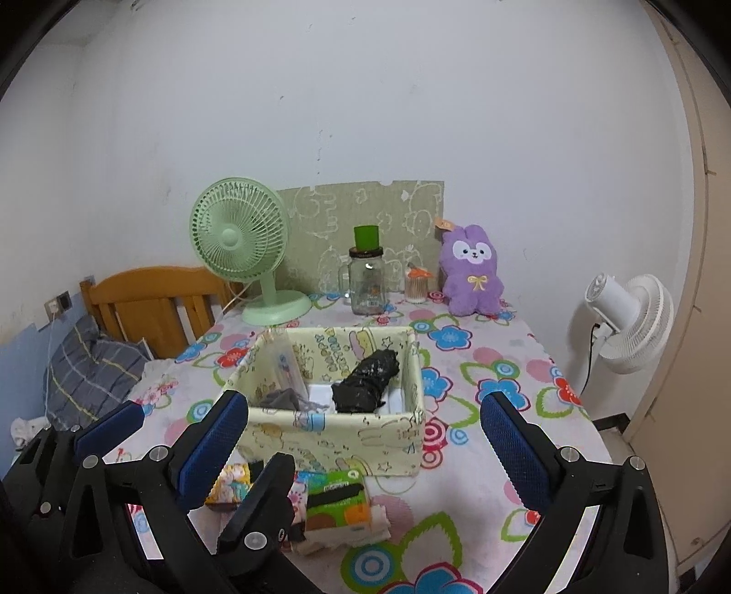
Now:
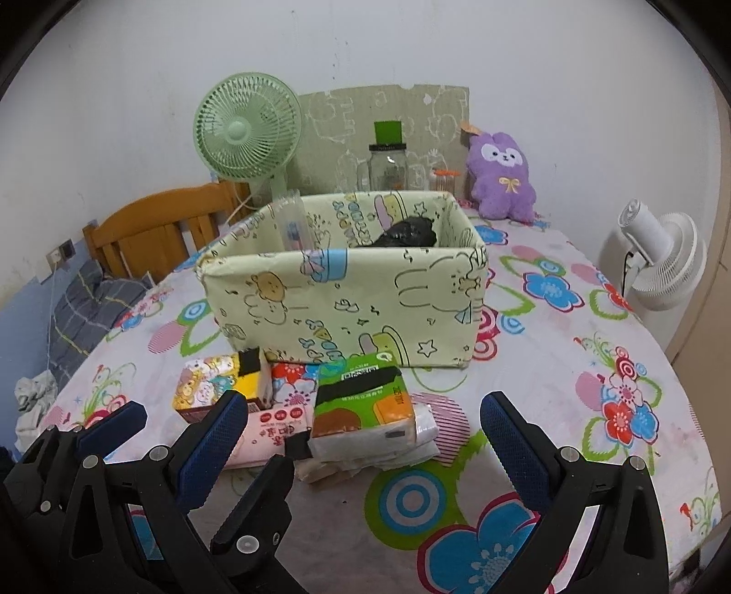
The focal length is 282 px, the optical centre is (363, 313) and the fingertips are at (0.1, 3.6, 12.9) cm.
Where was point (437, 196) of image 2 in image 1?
[401, 331]
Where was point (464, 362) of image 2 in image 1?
[413, 473]
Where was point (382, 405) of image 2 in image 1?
[350, 512]
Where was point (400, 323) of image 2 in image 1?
[364, 453]
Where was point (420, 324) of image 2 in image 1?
[378, 454]
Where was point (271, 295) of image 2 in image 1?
[272, 434]
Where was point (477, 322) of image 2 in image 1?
[420, 450]
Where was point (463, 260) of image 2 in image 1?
[405, 422]
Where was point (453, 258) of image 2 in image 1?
[397, 421]
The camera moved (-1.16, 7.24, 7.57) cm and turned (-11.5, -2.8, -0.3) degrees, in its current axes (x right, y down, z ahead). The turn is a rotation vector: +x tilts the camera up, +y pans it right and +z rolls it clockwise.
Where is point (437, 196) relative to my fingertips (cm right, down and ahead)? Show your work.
Same point in image 1: (401, 331)
Lens distortion: too large to triangulate
Estimated depth ≈ 26.3 cm
Right of the camera ≈ 7.5 cm
Down from the camera ≈ -11.9 cm
Offset = (right, down, depth) - fingertips = (7.5, -11.9, 26.3) - (0.1, 3.6, 12.9) = (7.4, -15.5, 13.4) cm
Between the fingers? no
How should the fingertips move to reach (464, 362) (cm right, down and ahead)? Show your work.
Same point in image 1: (413, 473)
Lens distortion: too large to triangulate
Estimated depth ≈ 19.4 cm
Right of the camera ≈ 7.3 cm
Down from the camera ≈ 3.5 cm
Offset = (right, down, depth) - fingertips = (7.3, 3.5, 19.4) - (0.1, 3.6, 12.9) = (7.2, -0.1, 6.5) cm
Between the fingers? no
